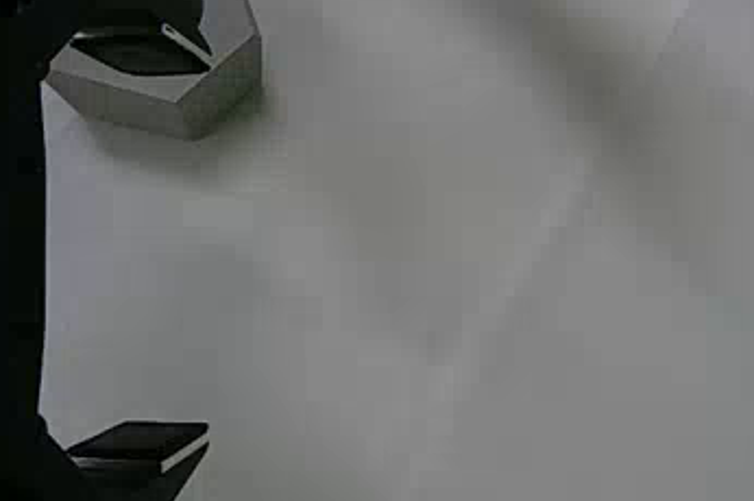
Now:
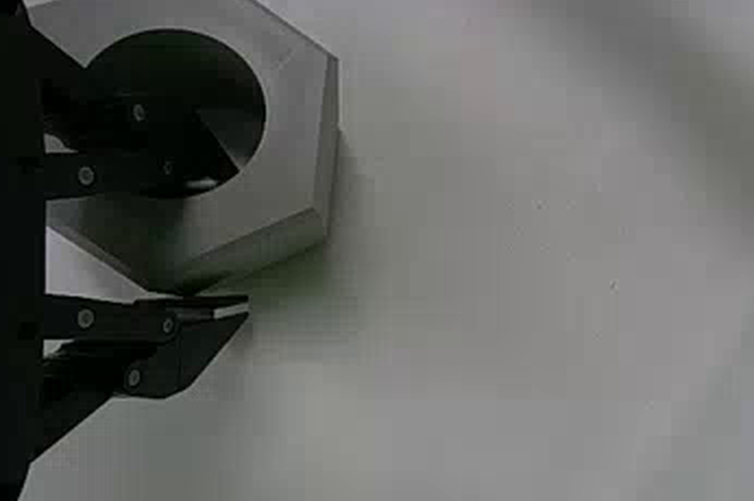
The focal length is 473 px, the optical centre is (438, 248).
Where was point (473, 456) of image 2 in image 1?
[403, 289]
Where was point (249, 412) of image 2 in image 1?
[249, 274]
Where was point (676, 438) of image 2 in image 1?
[534, 268]
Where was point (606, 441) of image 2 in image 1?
[489, 273]
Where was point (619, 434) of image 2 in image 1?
[497, 268]
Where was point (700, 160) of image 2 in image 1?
[545, 82]
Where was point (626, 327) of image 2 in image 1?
[498, 200]
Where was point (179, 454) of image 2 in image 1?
[205, 305]
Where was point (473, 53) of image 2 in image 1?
[377, 8]
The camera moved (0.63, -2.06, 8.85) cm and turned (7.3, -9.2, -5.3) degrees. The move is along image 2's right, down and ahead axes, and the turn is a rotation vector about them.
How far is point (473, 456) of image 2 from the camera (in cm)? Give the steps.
Match in image 1: (403, 289)
Lens distortion: small
With the camera's turn undone = (403, 289) rotated by (-7.3, 9.2, 5.3) degrees = (473, 351)
Disparity in y = 351 − 456 = -105 px
Pixels from centre = 351 − 248 = 103 px
Depth = (focal length × move down − pixels from centre × move ahead) ÷ disparity = (473 × (-2.06) − 103 × 8.85) ÷ (-105) = (-974.38 − 911.55) ÷ (-105) = -1885.93 ÷ (-105) = 18.0 cm
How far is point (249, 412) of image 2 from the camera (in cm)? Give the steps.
Match in image 1: (249, 274)
Lens distortion: small
With the camera's turn undone = (249, 274) rotated by (-7.3, 9.2, 5.3) degrees = (326, 319)
Disparity in y = 319 − 412 = -93 px
Pixels from centre = 319 − 248 = 71 px
Depth = (focal length × move down − pixels from centre × move ahead) ÷ disparity = (473 × (-2.06) − 71 × 8.85) ÷ (-93) = (-974.38 − 628.35) ÷ (-93) = -1602.73 ÷ (-93) = 17.2 cm
